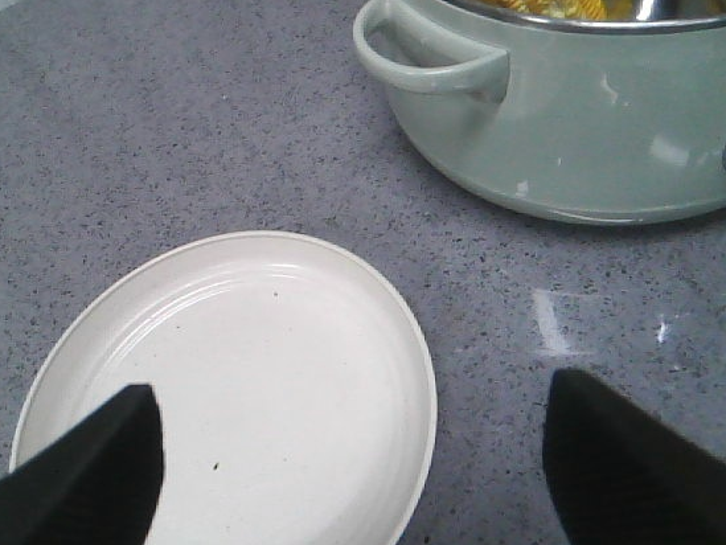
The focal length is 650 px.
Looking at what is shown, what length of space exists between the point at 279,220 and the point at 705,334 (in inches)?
9.04

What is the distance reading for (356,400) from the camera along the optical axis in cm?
30.9

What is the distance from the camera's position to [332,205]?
0.388 m

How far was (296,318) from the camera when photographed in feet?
1.110

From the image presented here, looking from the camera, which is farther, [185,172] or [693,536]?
[185,172]

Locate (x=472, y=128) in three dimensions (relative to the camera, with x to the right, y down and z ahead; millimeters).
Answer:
(51, -66, 303)

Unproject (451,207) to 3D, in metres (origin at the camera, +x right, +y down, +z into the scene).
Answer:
(0.050, -0.037, 0.373)

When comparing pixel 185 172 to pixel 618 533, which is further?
pixel 185 172

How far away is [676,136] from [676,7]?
0.506 feet

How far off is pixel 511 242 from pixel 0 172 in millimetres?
350

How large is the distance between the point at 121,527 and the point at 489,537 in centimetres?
21.7

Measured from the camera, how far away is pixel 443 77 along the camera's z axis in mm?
254

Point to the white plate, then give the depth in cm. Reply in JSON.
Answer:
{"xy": [250, 364], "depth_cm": 32.9}

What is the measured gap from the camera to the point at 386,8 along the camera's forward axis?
0.291 metres

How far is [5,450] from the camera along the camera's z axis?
13.09 inches

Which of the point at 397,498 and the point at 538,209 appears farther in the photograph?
the point at 538,209

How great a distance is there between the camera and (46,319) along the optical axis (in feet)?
1.229

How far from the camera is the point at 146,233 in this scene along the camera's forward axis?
1.310ft
